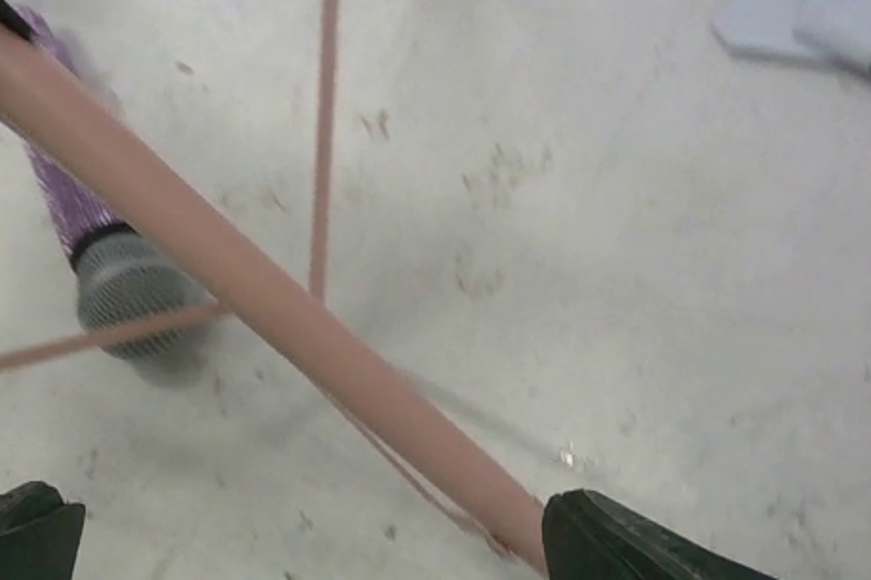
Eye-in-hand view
Q: Left or right: which direction should I push the microphone to close its gap with the photo's centre line?
A: right
Q: Assuming x increases rightward, does the microphone have a smaller x-coordinate than the image's centre pixel?
A: yes
